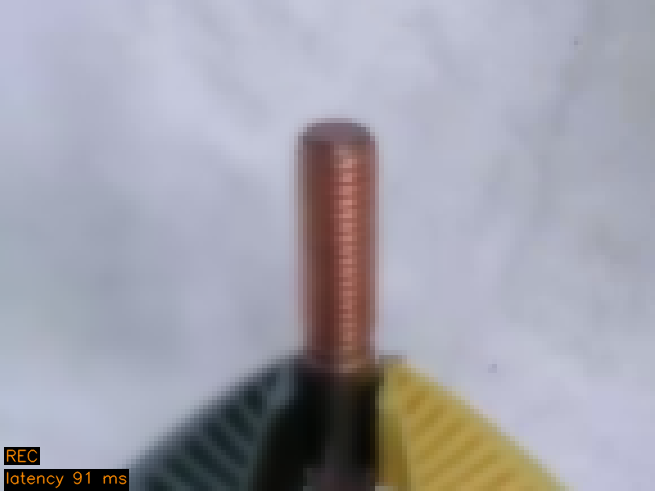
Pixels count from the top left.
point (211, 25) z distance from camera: 0.155 metres
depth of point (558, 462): 0.210 metres
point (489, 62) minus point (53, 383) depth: -0.044 metres
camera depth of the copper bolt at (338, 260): 0.110 metres
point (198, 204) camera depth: 0.174 metres
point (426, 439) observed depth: 0.113 metres
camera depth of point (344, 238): 0.109 metres
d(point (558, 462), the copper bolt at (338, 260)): 0.127 metres
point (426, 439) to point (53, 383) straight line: 0.116 metres
